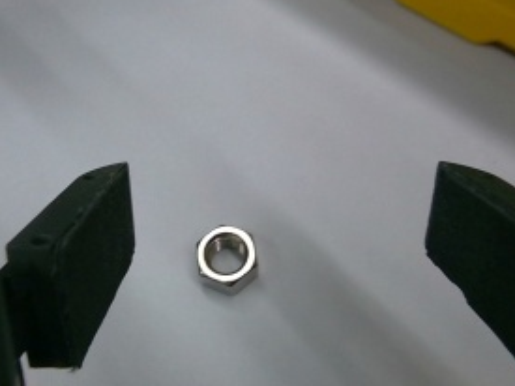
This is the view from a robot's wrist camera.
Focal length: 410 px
[INFO] estimated depth of the metal nut: 147 mm
[INFO] gripper opening for the metal nut: 20 mm
